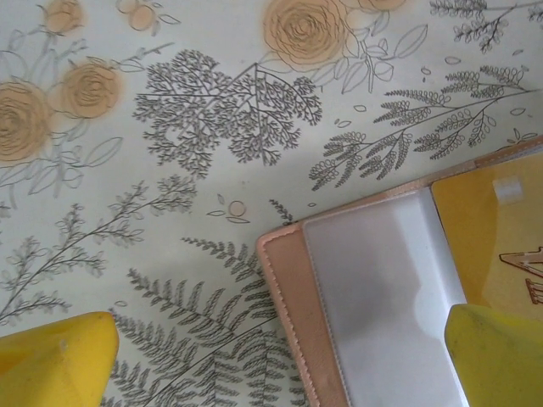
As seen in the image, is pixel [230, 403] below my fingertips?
Yes
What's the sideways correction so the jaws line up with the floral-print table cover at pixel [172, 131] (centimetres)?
Left by 4.9 centimetres
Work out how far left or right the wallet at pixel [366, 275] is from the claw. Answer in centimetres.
Right by 3.8 centimetres
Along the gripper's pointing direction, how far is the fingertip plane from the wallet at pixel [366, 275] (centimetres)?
4.4 centimetres
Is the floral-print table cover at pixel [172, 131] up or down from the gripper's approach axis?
Up
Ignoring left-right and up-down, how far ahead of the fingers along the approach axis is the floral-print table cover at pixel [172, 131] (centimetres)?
8.3 centimetres
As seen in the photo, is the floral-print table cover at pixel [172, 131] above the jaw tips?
Yes
